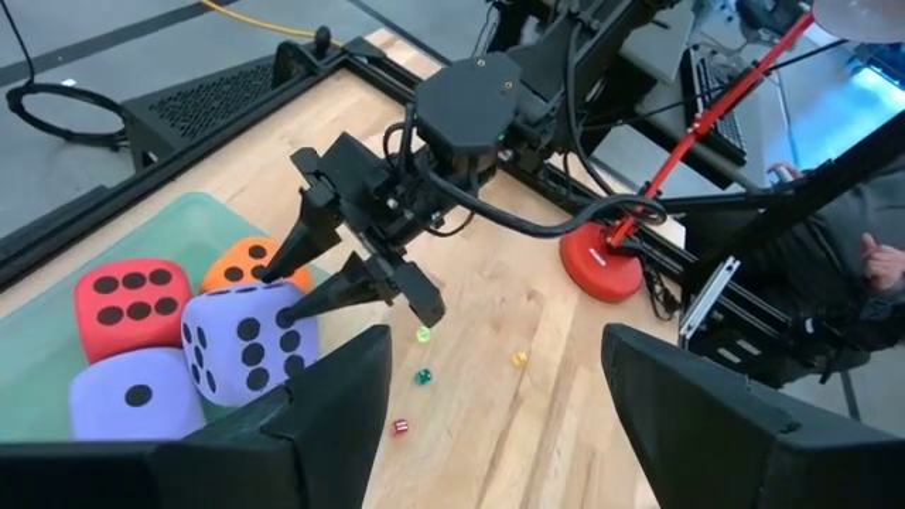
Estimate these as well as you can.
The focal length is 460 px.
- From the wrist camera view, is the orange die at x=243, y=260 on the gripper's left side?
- yes
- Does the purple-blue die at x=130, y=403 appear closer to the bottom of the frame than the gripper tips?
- yes
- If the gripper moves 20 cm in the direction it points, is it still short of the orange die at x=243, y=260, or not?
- yes
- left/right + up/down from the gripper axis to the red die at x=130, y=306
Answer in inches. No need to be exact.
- left 11 in, down 4 in
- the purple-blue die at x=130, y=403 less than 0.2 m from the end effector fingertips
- no
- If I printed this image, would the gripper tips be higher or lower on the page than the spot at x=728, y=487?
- higher
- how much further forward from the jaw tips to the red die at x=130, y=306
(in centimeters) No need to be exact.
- 24 cm
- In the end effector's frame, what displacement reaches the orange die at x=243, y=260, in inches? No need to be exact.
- left 8 in, down 4 in, forward 12 in
